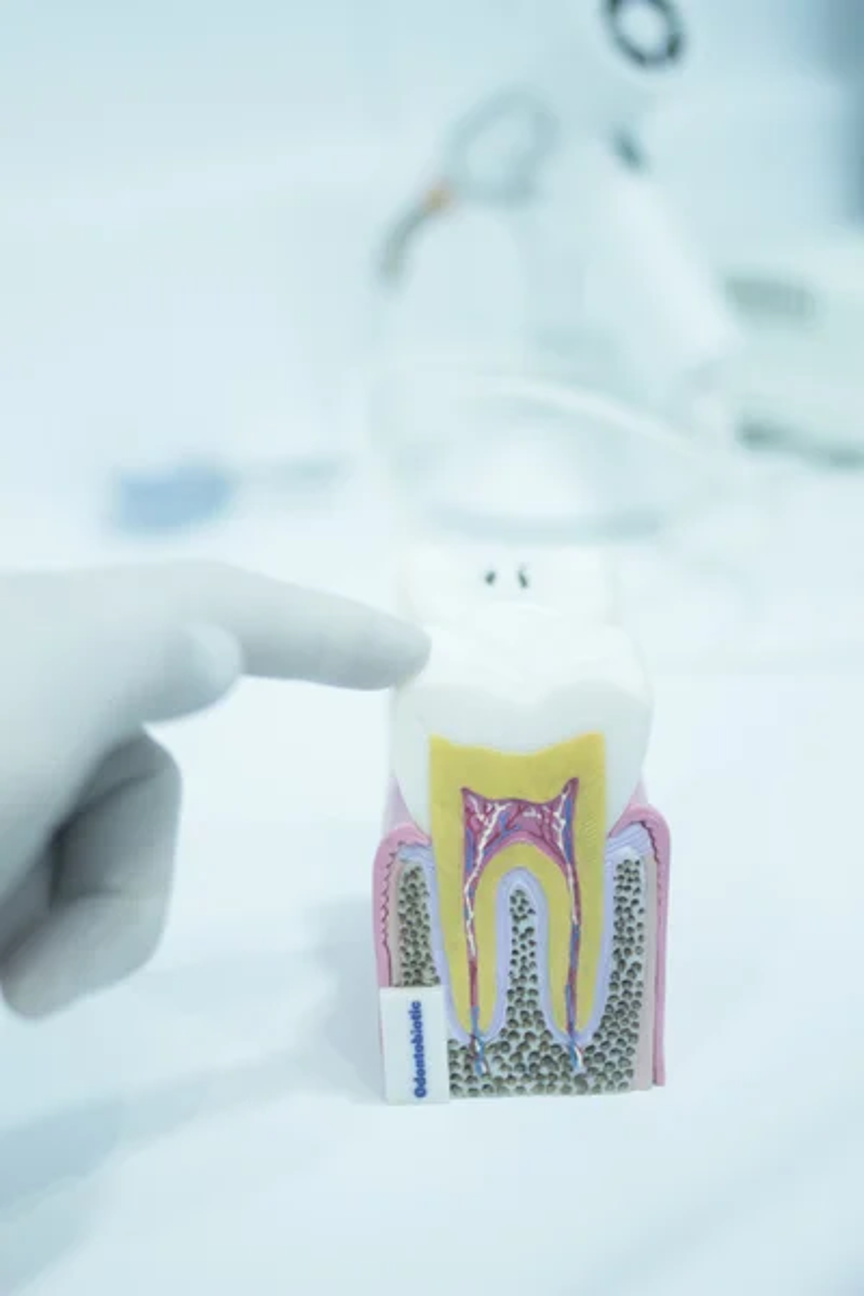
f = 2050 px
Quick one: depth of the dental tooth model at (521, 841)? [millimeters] 397
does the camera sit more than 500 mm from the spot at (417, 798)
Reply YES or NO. NO
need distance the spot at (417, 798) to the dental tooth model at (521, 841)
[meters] 0.022
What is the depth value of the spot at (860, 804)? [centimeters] 50.7
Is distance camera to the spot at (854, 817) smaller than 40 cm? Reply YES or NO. NO
